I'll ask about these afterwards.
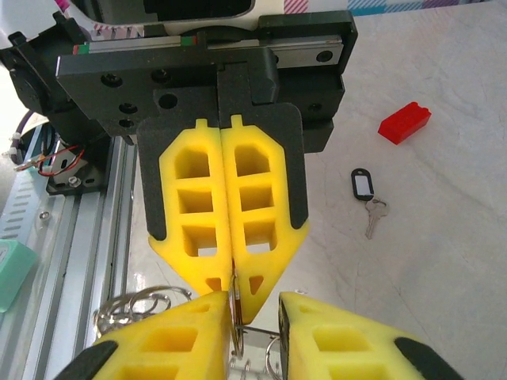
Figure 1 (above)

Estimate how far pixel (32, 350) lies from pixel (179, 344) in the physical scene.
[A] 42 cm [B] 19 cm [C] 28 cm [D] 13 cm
[C]
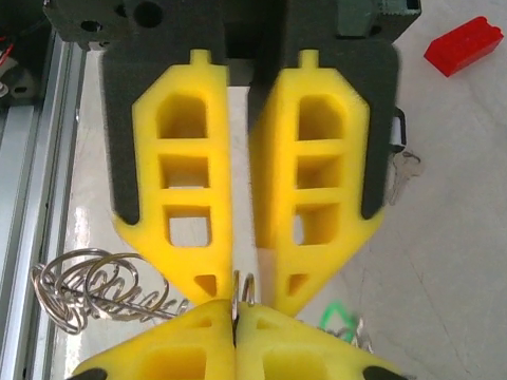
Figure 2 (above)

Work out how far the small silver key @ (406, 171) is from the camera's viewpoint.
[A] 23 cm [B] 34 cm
[B]
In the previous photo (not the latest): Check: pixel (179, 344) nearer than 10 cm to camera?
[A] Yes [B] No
[A]
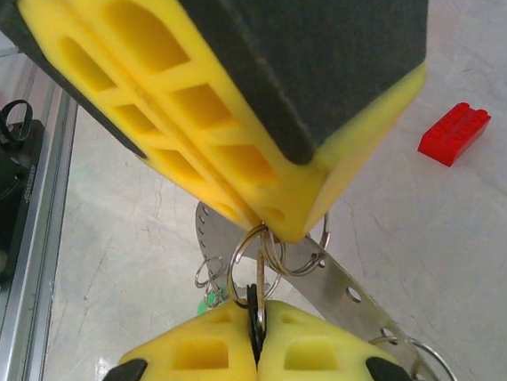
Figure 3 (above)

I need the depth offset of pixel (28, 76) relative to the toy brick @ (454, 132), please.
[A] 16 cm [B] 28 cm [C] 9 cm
[A]
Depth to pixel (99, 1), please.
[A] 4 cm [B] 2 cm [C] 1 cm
[A]
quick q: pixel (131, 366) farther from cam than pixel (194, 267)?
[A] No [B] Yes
[A]
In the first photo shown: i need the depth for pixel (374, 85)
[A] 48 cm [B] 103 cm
[A]
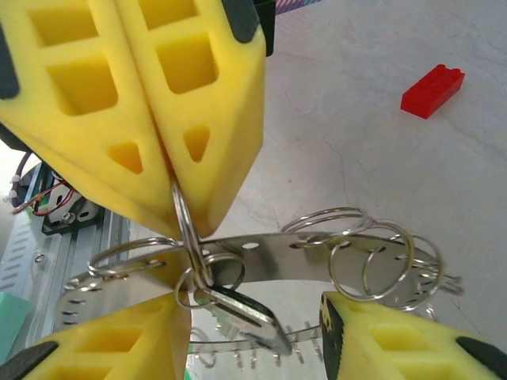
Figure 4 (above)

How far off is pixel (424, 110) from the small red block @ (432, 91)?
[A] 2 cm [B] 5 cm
[A]
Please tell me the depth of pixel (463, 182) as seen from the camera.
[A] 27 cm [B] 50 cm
[A]
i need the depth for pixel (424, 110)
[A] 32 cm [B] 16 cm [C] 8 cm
[A]
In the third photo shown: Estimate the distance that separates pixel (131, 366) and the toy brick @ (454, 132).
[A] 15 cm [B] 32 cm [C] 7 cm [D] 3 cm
[B]
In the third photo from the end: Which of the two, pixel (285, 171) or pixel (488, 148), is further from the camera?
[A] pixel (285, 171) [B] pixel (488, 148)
[B]
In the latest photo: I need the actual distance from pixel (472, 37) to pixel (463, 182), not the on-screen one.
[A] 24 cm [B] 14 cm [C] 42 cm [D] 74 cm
[A]
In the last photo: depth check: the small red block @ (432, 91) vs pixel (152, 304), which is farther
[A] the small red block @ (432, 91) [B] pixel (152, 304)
[A]
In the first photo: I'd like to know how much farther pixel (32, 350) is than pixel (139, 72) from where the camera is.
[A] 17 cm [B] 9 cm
[A]
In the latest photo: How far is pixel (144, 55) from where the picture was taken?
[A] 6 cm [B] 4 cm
[A]
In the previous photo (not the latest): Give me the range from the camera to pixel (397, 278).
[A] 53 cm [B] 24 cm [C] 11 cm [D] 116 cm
[B]
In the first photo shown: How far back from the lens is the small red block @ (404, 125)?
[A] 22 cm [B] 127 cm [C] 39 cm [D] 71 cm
[C]
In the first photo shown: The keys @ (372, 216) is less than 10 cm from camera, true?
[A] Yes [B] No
[B]
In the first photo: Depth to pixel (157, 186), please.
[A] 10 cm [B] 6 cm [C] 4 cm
[A]
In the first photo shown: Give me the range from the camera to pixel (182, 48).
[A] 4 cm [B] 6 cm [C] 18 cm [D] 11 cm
[D]
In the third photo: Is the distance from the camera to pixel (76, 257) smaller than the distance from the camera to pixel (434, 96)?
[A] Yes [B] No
[A]
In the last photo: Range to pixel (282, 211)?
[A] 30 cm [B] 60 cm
[A]
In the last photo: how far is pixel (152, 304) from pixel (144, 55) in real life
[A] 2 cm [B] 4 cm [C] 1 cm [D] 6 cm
[D]
